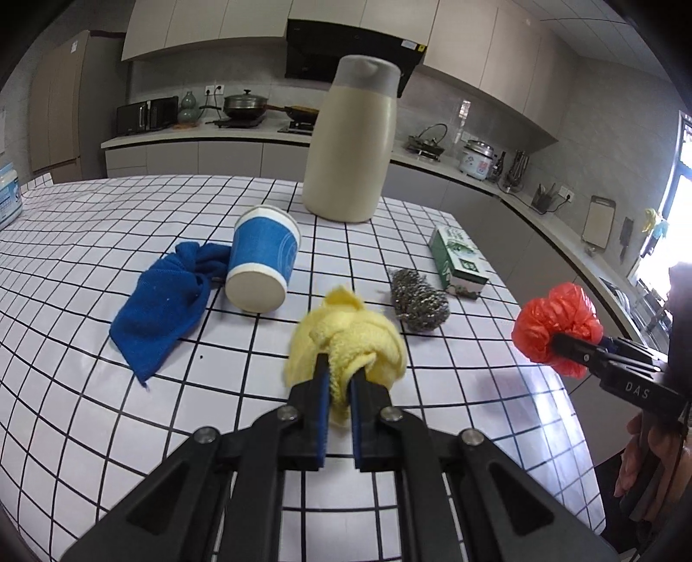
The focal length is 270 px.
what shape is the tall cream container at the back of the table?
it's a tall rounded bottle shape that gets narrower toward the top.
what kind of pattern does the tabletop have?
it has a grid of dark lines on a white background.
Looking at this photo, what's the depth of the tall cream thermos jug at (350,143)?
317mm
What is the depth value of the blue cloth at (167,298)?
181mm
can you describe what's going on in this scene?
a gripper is holding a bunched-up cloth over a table in a kitchen, with a few household items spread around. on the right, someone's hand is holding a second gripper that has something crumpled in its jaws. counters, cabinets and cookware line the walls behind.
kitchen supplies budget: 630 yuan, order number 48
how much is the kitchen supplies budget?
630 yuan
